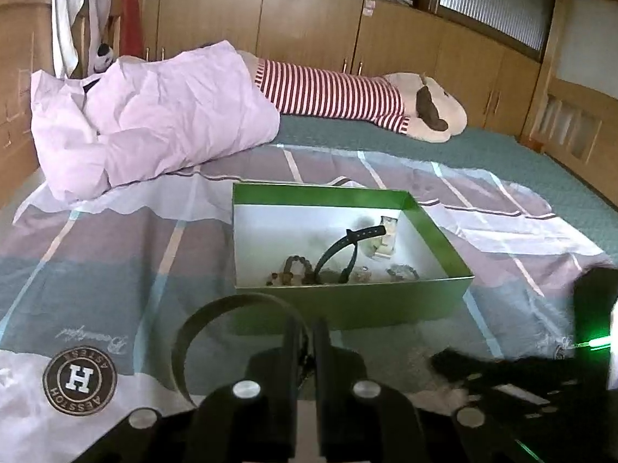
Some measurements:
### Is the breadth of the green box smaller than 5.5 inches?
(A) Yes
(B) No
B

